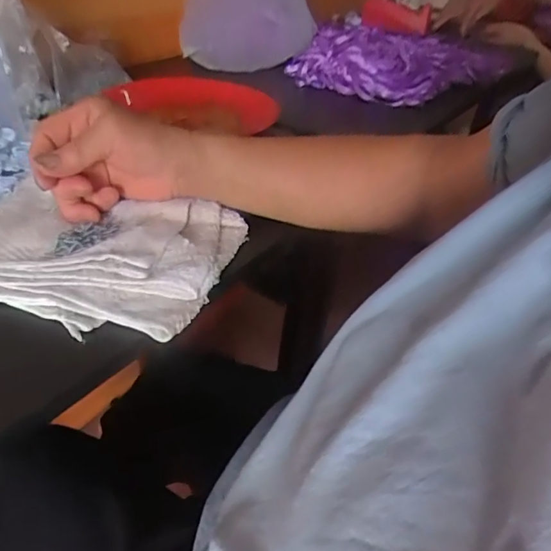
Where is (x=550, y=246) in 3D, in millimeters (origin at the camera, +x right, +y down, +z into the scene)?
(107, -11, 209)

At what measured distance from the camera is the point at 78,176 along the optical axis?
1.278 feet

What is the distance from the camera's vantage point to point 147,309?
351 millimetres

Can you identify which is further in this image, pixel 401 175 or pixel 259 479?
pixel 401 175

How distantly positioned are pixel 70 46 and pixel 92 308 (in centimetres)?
43.4

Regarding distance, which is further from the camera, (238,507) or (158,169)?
(158,169)

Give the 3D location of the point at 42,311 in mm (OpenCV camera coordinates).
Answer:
(-161, 25, 343)

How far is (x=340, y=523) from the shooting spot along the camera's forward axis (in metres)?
0.184

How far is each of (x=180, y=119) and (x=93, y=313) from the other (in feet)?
1.297

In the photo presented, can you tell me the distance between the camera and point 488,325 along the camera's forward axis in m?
0.211

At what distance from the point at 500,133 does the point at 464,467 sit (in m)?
0.250

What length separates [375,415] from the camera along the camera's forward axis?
21.0cm

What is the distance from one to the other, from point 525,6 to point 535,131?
1319mm

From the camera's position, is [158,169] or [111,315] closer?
[111,315]

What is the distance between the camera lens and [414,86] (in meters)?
0.811

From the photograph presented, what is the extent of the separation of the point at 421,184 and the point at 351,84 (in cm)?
42.9

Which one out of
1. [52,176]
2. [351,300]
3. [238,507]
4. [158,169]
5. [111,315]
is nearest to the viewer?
[238,507]

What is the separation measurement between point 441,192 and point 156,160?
0.242 metres

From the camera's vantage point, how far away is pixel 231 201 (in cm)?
44.8

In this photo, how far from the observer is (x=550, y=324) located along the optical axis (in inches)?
7.76

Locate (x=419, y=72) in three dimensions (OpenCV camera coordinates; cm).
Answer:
(22.2, -31.6, 82.8)

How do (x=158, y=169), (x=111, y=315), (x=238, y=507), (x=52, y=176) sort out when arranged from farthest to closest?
(x=158, y=169) → (x=52, y=176) → (x=111, y=315) → (x=238, y=507)

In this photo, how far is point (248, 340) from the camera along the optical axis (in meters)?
0.880
